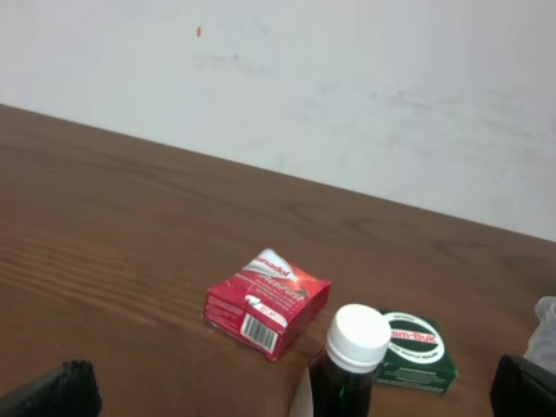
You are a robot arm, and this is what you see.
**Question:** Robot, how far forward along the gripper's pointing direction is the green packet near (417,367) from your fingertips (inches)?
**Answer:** 6.6 in

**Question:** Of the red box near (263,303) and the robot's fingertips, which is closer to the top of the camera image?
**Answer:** the red box near (263,303)

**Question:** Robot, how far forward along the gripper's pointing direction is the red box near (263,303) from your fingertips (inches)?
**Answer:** 7.5 in

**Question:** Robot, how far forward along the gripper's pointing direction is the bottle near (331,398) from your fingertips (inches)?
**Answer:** 3.3 in

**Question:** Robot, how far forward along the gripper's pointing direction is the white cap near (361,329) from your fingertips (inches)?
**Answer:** 3.6 in

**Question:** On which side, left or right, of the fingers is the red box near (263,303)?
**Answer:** left

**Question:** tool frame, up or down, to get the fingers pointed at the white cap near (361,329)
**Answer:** down

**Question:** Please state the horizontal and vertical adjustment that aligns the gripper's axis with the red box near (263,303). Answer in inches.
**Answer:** 0.7 in to the left, then 4.6 in down

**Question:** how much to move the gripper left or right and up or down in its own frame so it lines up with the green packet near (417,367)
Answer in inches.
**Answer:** 3.9 in to the right, then 6.2 in down

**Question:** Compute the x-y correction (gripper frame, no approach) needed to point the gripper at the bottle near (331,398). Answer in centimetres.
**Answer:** 2.4 cm to the right, then 9.9 cm down

